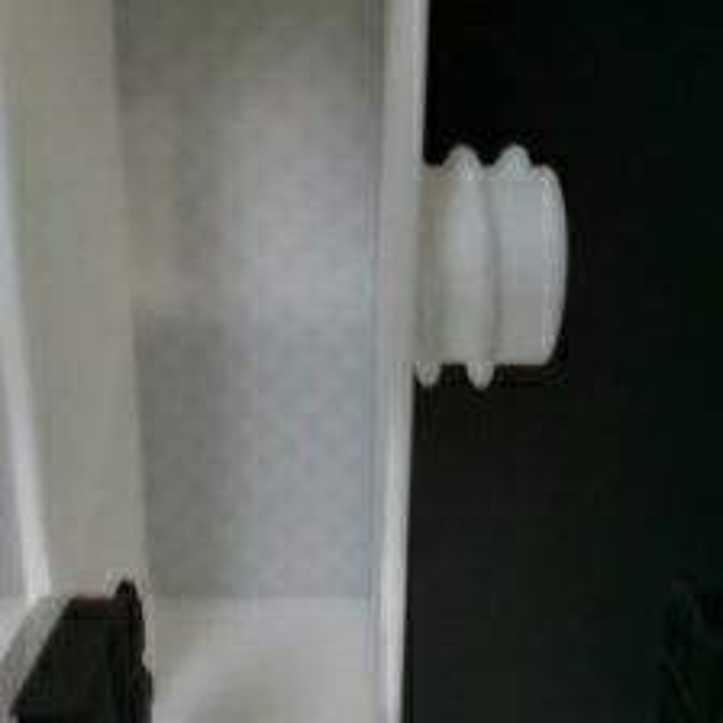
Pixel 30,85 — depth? 8.7 centimetres
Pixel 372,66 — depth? 11.5 centimetres
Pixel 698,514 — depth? 13.7 centimetres
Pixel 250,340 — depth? 12.5 centimetres
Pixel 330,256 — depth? 12.2 centimetres
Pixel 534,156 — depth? 11.9 centimetres
